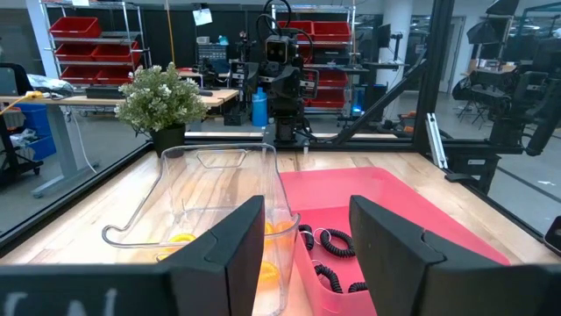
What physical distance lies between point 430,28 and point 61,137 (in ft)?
8.64

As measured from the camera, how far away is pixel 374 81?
11.901 feet

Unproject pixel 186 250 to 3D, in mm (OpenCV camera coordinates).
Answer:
(-22, 20, 64)

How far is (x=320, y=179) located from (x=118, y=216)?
335 mm

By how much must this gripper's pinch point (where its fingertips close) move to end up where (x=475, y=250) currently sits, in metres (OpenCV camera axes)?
(0.190, 0.074, 0.183)

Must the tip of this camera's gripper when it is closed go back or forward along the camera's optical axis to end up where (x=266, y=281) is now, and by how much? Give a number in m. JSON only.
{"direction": "forward", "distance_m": 0.218}

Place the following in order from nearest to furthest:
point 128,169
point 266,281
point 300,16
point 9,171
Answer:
point 266,281 → point 128,169 → point 9,171 → point 300,16

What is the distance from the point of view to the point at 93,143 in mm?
3047

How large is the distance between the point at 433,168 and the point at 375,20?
11.901ft

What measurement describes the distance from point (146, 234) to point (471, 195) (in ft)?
1.90

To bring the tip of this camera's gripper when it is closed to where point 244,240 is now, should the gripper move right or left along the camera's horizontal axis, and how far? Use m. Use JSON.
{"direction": "left", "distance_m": 0.020}

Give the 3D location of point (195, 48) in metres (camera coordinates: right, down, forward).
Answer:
(-1.171, -1.490, 3.763)

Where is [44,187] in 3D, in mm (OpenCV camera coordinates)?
(-1818, 203, 2137)

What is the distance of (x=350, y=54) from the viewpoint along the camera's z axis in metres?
3.50

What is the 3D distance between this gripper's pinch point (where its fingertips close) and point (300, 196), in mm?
363

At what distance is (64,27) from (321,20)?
319.4 centimetres

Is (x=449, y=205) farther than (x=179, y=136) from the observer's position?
No

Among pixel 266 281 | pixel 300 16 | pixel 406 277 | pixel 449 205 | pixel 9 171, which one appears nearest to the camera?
pixel 406 277

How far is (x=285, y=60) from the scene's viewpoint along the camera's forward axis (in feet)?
1.89

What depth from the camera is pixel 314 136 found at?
30.89 inches

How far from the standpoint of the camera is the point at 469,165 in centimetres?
68.3

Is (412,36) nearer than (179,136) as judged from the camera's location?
No

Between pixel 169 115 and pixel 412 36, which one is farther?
pixel 412 36

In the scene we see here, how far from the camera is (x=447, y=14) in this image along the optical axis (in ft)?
2.07

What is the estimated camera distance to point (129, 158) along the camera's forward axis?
2.192 ft

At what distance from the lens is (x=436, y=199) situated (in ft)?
1.74

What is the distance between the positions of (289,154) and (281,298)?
46.0 centimetres
